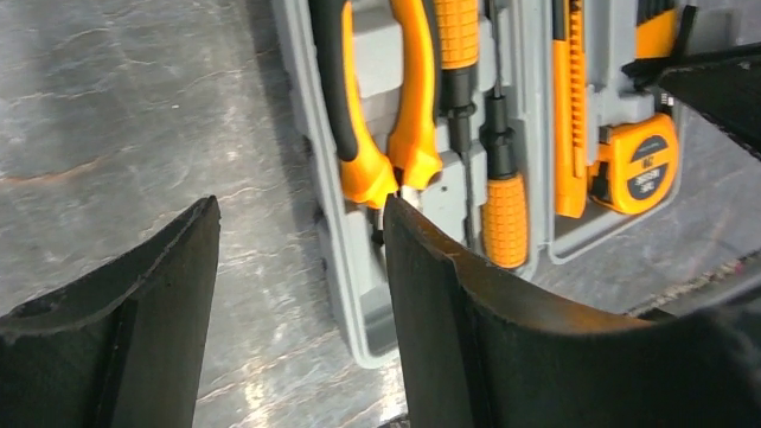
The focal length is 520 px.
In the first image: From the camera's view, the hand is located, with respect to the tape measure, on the left.
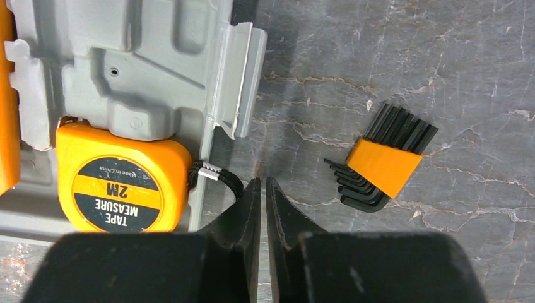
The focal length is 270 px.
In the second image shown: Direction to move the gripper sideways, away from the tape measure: right.
